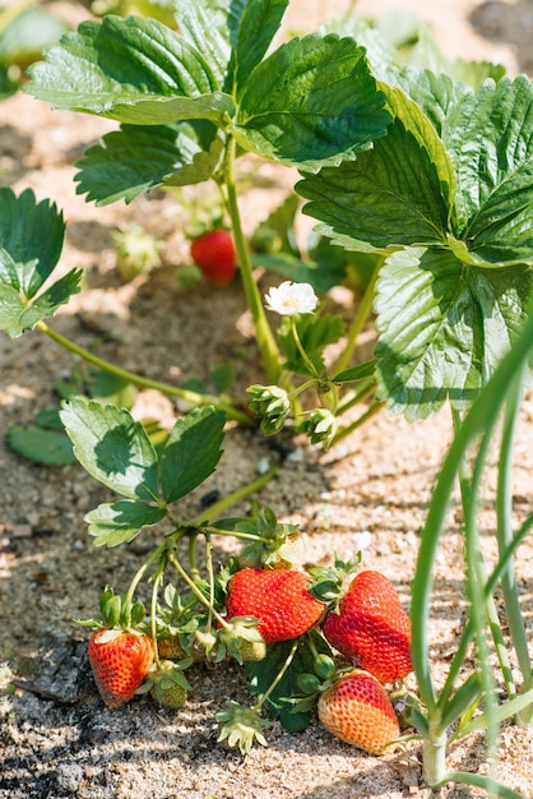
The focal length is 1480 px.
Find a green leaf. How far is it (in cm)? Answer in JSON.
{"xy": [129, 74], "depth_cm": 59.6}
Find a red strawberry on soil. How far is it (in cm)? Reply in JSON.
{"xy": [371, 628], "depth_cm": 55.7}
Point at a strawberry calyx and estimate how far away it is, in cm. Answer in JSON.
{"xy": [117, 613], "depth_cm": 56.7}
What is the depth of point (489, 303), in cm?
56.9
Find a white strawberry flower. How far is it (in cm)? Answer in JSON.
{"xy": [292, 299], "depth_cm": 57.4}
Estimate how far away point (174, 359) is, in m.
0.736
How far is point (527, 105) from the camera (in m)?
0.585
